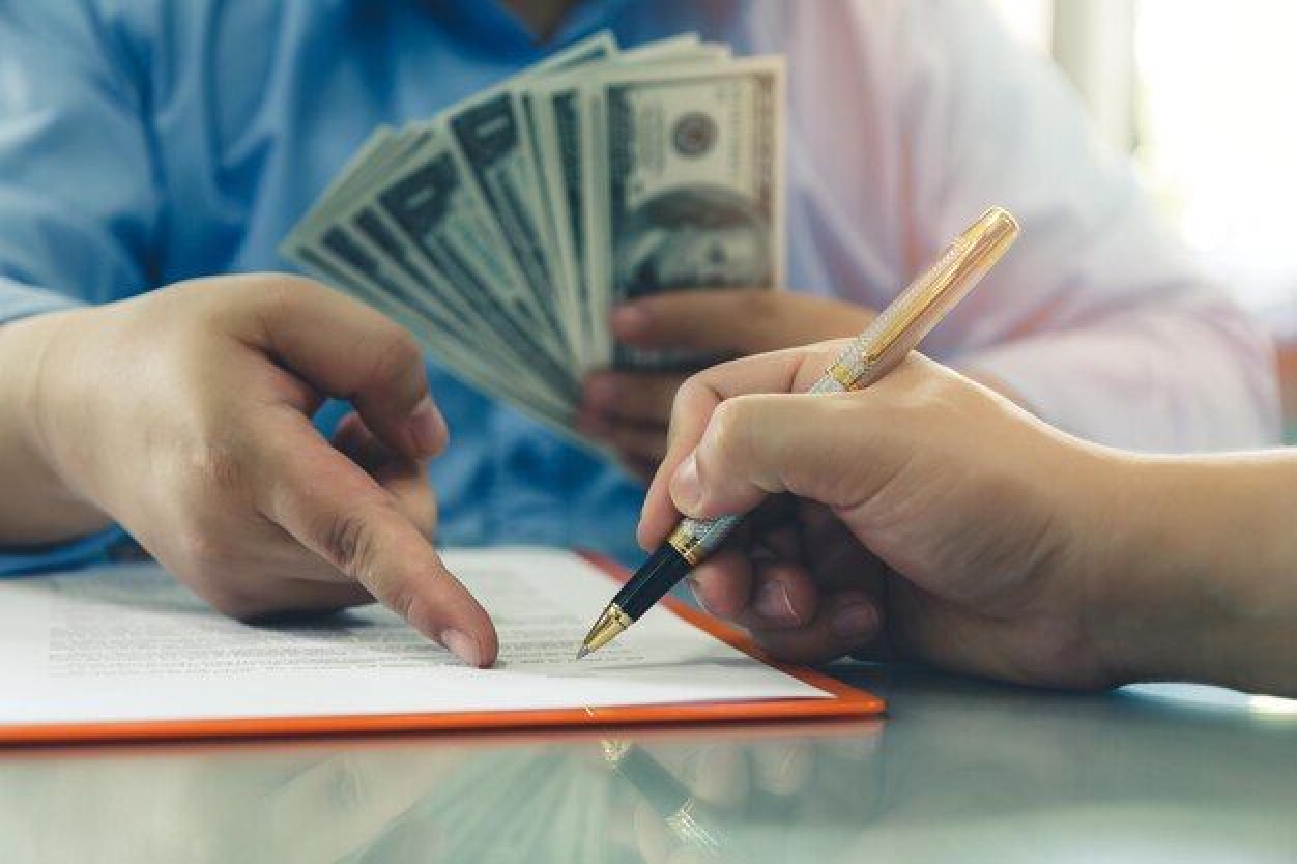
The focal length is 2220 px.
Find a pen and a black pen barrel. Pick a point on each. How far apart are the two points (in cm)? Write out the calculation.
Pen: at (838, 378), depth ≈ 51.7 cm
Black pen barrel: at (653, 581), depth ≈ 52.7 cm
Offset across the image ≈ 6.4 cm
Depth offset = 52.7 − 51.7 = 1.0 cm
Distance = √(offset across the image² + depth offset²) = √(6.4² + 1.0²) = 6.5 cm
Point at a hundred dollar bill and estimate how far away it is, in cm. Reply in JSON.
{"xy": [570, 175], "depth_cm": 77.4}
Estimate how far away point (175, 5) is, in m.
0.818
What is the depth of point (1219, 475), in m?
0.514
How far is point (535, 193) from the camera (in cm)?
77.1
